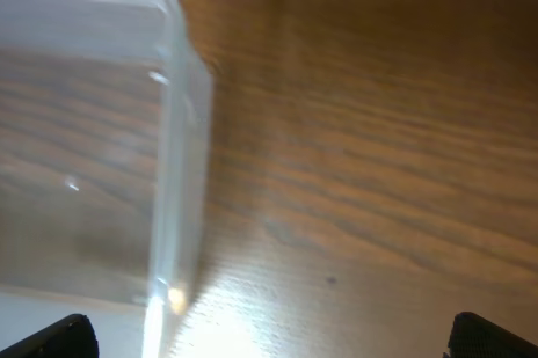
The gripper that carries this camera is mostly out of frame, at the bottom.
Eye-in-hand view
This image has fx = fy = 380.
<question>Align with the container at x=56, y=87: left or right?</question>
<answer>Left for the container at x=56, y=87.</answer>
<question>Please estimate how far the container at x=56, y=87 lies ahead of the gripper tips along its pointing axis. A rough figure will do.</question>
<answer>The container at x=56, y=87: 7 in.</answer>
